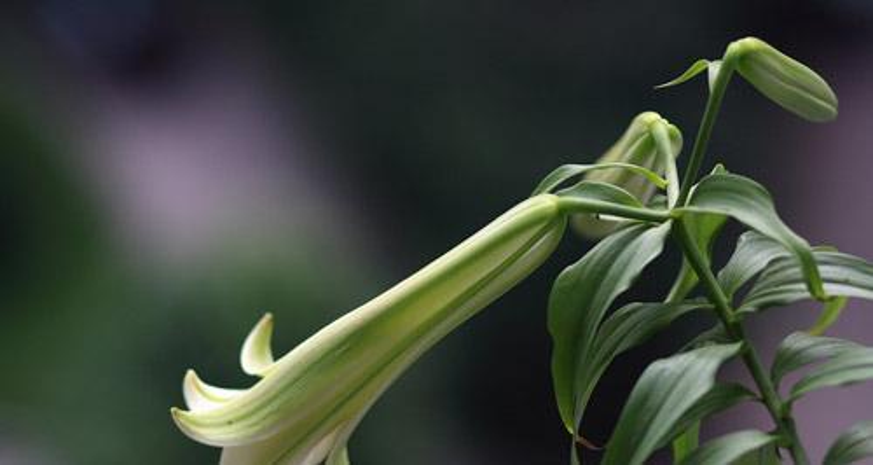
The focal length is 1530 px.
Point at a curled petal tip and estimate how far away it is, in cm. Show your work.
Position in the image: (259, 348)
Endpoints: (252, 374), (266, 313)
Apparent span = √((266 − 252)² + (374 − 313)²) = 63 px
Real span ≈ 2.3 cm
Depth = focal length × real span / apparent span = 1530 × 2.3 / 63 = 55.9 cm
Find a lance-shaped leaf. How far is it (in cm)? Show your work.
Position in the image: (591, 306)
Endpoints: (561, 418), (632, 226)
Apparent span = √((632 − 561)² + (418 − 226)²) = 205 px
Real span ≈ 7.0 cm
Depth = focal length × real span / apparent span = 1530 × 7.0 / 205 = 52.2 cm
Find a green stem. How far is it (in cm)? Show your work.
Position in the image: (706, 126)
Endpoints: (680, 205), (730, 55)
Apparent span = √((730 − 680)² + (205 − 55)²) = 158 px
Real span ≈ 5.3 cm
Depth = focal length × real span / apparent span = 1530 × 5.3 / 158 = 51.3 cm
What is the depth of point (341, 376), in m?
0.52
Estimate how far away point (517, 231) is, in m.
0.53
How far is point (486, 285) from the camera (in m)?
0.54
